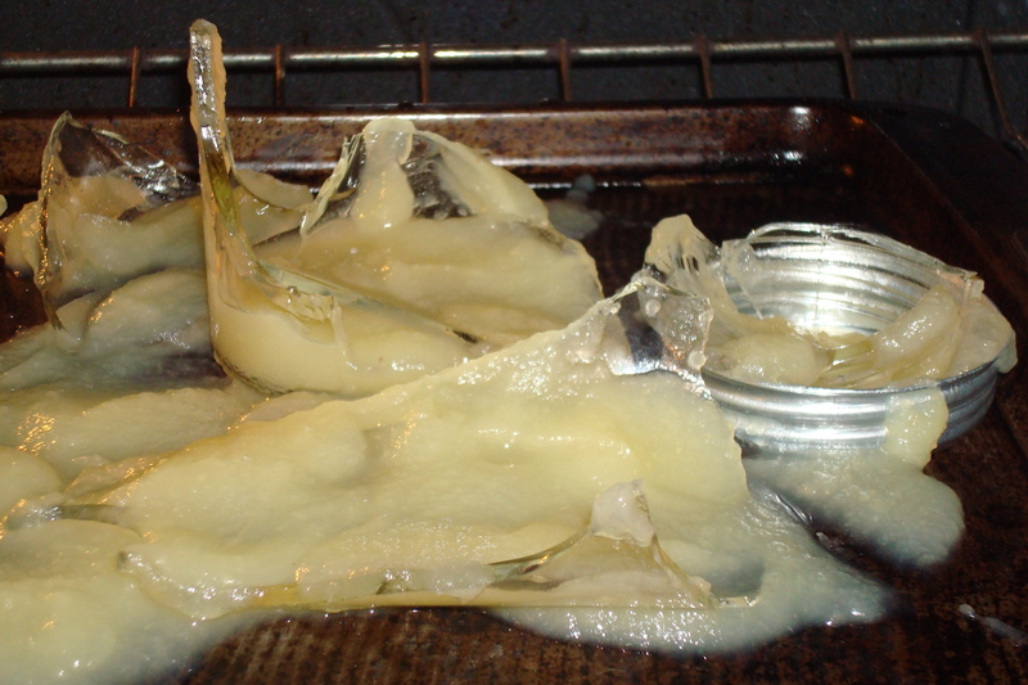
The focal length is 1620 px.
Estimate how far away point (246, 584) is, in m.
0.318
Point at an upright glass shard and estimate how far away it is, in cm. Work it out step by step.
Location: (375, 257)
Edge pixels: (206, 226), (599, 296)
Size in the image = √((599 - 206)² + (296 - 226)²) = 399 px
Actual size ≈ 9.8 cm
Depth = focal length × actual size / size in the image = 1620 × 9.8 / 399 = 39.8 cm
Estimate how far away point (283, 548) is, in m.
0.322
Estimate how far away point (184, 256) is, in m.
0.421
